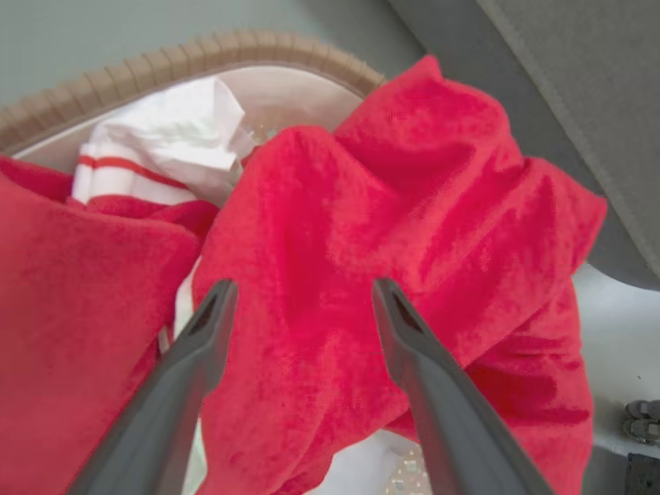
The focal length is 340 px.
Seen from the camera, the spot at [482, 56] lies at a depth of 28 cm.
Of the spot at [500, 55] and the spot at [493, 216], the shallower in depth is the spot at [493, 216].
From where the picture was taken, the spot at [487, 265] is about 13 cm away.
